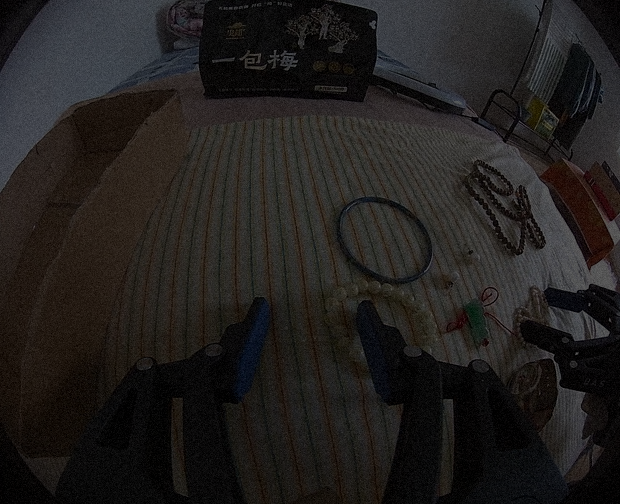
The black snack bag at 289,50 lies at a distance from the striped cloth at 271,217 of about 245 millimetres.
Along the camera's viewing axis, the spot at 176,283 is 119 millimetres out.
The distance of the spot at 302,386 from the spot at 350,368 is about 26 millimetres.
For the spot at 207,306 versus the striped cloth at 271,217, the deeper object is the striped cloth at 271,217.
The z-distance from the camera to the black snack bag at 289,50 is 232 millimetres.
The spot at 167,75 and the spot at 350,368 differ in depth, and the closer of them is the spot at 350,368.
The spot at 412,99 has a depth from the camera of 352 millimetres.
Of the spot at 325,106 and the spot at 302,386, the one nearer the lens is the spot at 302,386.
